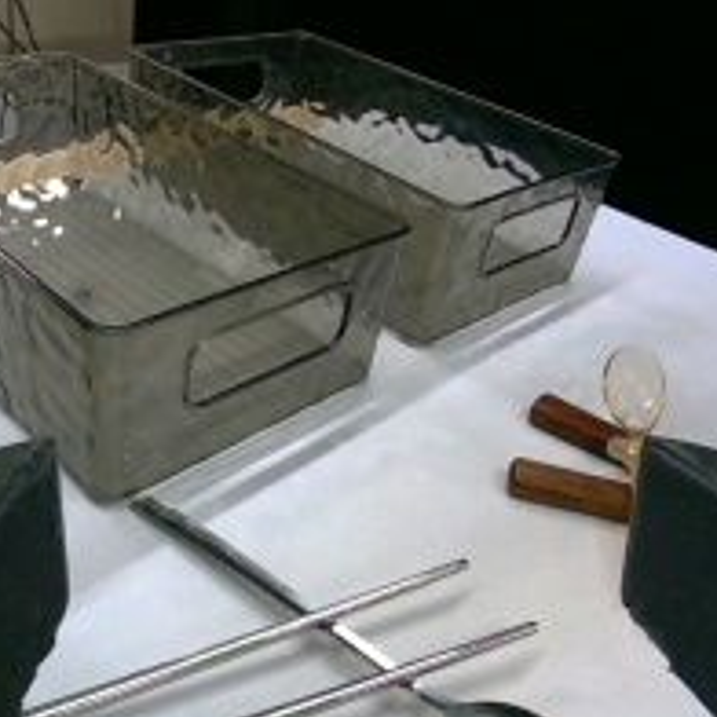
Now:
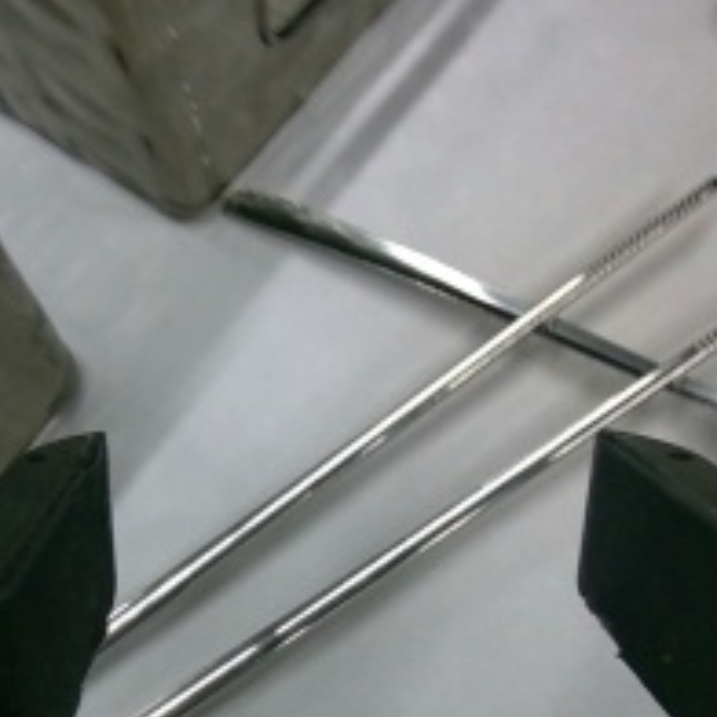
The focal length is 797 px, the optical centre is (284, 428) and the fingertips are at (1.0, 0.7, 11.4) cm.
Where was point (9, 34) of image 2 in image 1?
[28, 358]
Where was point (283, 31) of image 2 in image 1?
[199, 403]
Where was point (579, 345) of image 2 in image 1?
[354, 647]
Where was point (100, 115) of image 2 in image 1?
[67, 418]
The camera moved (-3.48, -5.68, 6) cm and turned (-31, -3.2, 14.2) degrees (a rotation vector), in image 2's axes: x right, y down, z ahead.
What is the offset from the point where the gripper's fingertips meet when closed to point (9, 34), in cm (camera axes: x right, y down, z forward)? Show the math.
In image 1: (28, 358)
Lens distortion: small
With the camera's turn undone = (28, 358) rotated by (31, 3.2, -14.2) degrees = (-40, -58)
Parallax in y = -58 - 34 = -92 px
Pixels from centre = -58 - 428 = -486 px
Depth = (focal length * move down - pixels from centre * move ahead) / parallax = (797 * (-5.68) - (-486) * 6) / (-92) = (-4526.96 - (-2916)) / (-92) = -1610.96 / (-92) = 17.5 cm
Right of the camera = (x - centre x) * depth / focal length = (9 - 284) * 17.5 / 797 = -6.0 cm
Down from the camera = (y - centre y) * depth / focal length = (34 - 428) * 17.5 / 797 = -8.7 cm
Offset = (right, down, depth) - fingertips = (-6.0, -8.7, 17.5) - (1.0, 0.7, 11.4) = (-7.0, -9.4, 6.1) cm
Between the fingers? no
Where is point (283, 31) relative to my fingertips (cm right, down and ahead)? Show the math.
In image 1: (199, 403)
Lens distortion: small
With the camera's turn undone = (199, 403) rotated by (31, 3.2, -14.2) degrees = (169, -57)
Parallax in x = 169 - 283 = -114 px
Pixels from centre = 169 - 284 = -115 px
Depth = (focal length * move right - pixels from centre * move ahead) / parallax = (797 * (-3.48) - (-115) * 6) / (-114) = (-2773.56 - (-690)) / (-114) = -2083.56 / (-114) = 18.3 cm
Right of the camera = (x - centre x) * depth / focal length = (283 - 284) * 18.3 / 797 = 0.0 cm
Down from the camera = (y - centre y) * depth / focal length = (31 - 428) * 18.3 / 797 = -9.1 cm
Offset = (right, down, depth) - fingertips = (0.0, -9.1, 18.3) - (1.0, 0.7, 11.4) = (-1.0, -9.8, 6.9) cm
Between the fingers? no
